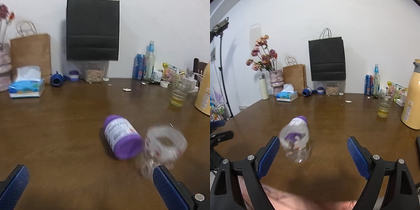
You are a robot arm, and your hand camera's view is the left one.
(1) Would a 3.4 centimetres slot accommodate the purple bottle at (121, 139) widthwise? Return a boolean.
Solution: false
(2) What's the camera's distance to the purple bottle at (121, 139)? [centimeters]
Solution: 26.6
(3) wondering how long the purple bottle at (121, 139) is
[centimeters]
Solution: 10.3
(4) How far would I have to move to get from the wooden table at (48, 138) to the purple bottle at (121, 139) in a straight line? [centimeters]
Solution: 17.8
